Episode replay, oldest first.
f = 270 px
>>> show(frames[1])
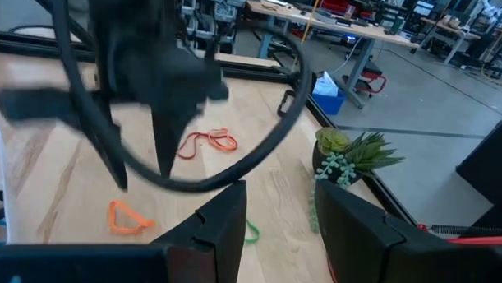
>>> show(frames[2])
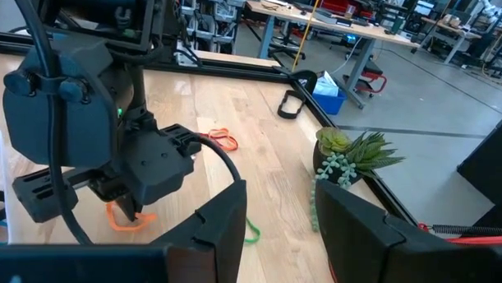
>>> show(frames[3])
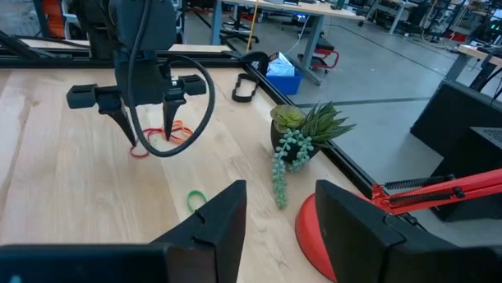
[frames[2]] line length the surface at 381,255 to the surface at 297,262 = 0.31 m.
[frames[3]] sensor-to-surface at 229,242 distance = 0.07 m.
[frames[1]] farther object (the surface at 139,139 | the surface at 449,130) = The surface at 449,130.
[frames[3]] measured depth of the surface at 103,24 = 0.59 m.
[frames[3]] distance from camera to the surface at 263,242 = 0.34 m.
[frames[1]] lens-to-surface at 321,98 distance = 2.40 m.
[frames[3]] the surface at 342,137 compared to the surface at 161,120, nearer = The surface at 161,120.
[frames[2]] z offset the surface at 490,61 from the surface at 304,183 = 4.40 m.
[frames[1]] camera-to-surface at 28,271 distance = 0.04 m.
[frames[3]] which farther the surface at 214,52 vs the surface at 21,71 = The surface at 214,52.
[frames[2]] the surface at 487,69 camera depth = 4.93 m.
